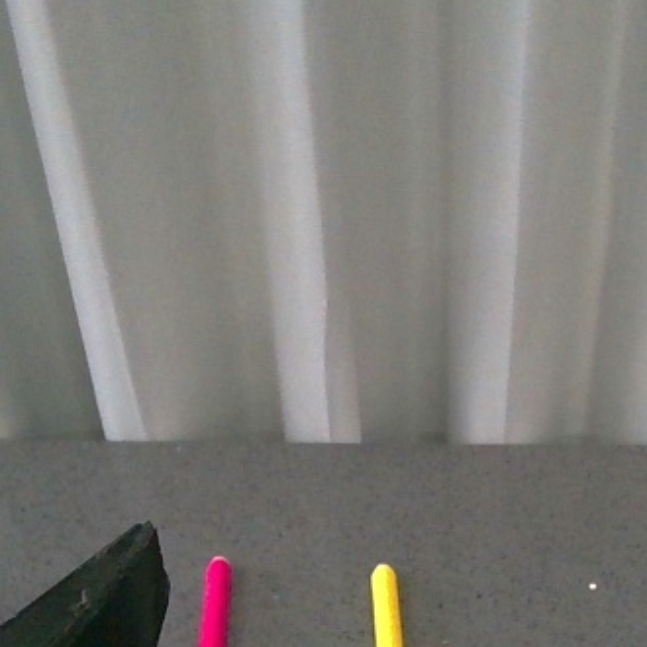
**By how much should the gripper move forward to bring its tips level with the yellow marker? No need to be exact. Write numbers in words.**
twenty-four centimetres

**What would it take, sideways and vertically, for the arm to point at the yellow marker? No need to be exact. Write numbers in words.**
left by two centimetres and down by twenty-nine centimetres

